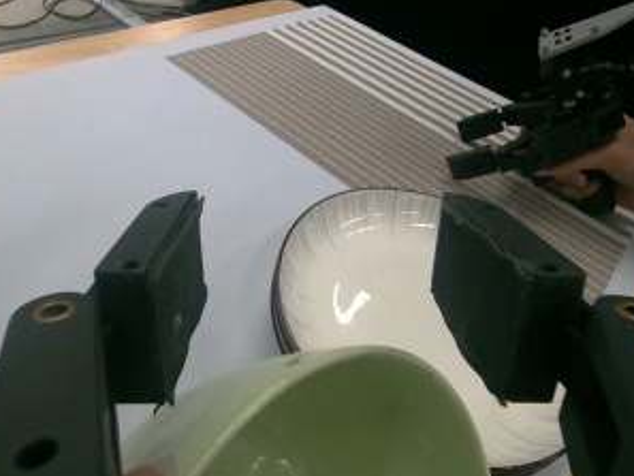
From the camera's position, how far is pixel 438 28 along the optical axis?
4.431 feet

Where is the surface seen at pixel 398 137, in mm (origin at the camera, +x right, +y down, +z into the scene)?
(79, -99, 459)

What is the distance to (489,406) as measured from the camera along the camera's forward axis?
260 millimetres

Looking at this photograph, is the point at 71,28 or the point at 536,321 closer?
the point at 536,321

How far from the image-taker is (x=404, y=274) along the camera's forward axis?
315 millimetres

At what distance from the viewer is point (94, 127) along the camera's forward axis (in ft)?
1.213

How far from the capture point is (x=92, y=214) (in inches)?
12.04

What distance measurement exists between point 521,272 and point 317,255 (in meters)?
0.220

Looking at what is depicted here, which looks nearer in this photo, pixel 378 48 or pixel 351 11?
pixel 378 48

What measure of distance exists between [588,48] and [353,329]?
0.297 metres

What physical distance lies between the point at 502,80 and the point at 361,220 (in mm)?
1168

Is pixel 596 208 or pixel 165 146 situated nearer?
pixel 165 146

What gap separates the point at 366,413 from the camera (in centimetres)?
14.3

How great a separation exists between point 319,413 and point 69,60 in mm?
452

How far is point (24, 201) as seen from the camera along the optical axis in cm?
30.0

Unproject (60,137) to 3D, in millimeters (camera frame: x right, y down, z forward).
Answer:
(-202, -79, 351)

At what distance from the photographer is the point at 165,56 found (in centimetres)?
47.3
